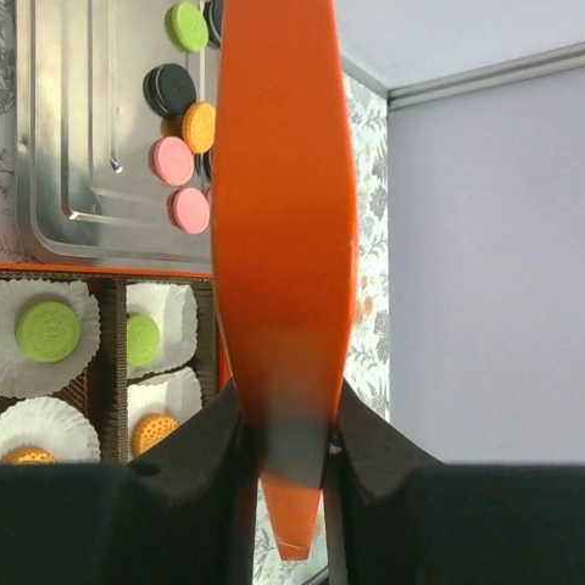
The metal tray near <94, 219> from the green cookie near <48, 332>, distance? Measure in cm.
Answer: Approximately 10 cm.
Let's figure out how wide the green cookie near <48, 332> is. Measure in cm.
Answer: Approximately 4 cm.
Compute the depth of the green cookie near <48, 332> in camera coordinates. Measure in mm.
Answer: Approximately 381 mm.
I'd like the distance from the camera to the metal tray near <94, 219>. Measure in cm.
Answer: Approximately 43 cm.
